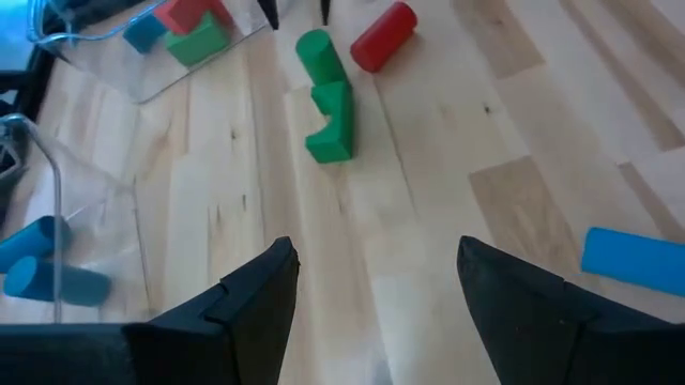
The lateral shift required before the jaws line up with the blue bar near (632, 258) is 14.7 cm right.
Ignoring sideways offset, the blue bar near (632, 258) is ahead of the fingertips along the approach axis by 6.9 cm.
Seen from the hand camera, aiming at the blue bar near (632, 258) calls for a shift down.
